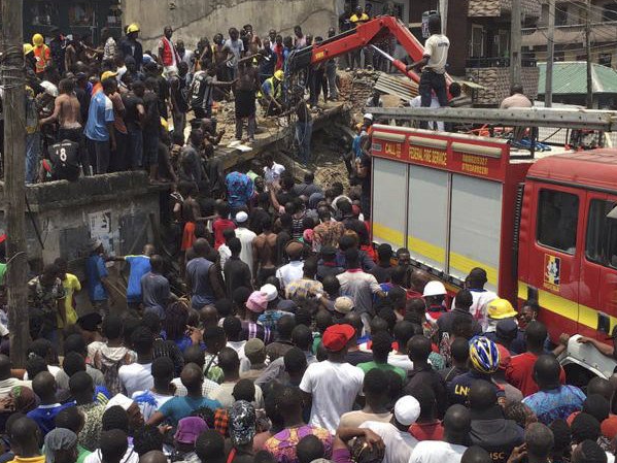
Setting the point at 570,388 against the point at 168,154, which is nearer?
the point at 570,388

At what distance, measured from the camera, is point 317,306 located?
7915 mm

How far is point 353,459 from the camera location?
14.9 feet

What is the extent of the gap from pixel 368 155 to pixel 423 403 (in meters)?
8.17

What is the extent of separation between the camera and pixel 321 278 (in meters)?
8.80

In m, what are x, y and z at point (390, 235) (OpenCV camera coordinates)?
(1.14, 0.06, 11.20)

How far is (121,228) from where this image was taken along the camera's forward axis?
38.6ft

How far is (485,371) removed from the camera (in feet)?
18.4

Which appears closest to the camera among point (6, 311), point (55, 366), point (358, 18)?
point (55, 366)

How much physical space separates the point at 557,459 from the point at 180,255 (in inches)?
328

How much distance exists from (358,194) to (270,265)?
137 inches

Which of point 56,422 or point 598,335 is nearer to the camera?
point 56,422

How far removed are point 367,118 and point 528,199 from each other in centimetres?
722

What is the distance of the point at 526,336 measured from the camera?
6355 millimetres

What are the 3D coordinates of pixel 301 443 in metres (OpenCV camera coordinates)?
(-0.04, 1.16, 4.37)

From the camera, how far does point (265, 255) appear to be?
10.5 meters

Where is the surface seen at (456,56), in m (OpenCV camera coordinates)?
(5.44, -6.43, 29.85)

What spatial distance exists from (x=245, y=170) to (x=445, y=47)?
4855 mm

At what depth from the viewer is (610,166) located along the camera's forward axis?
281 inches

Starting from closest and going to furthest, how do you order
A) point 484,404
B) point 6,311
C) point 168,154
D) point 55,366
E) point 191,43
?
point 484,404 < point 55,366 < point 6,311 < point 168,154 < point 191,43

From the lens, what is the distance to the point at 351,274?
8383 mm

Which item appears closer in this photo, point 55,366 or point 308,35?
point 55,366

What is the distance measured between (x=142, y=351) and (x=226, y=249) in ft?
13.2
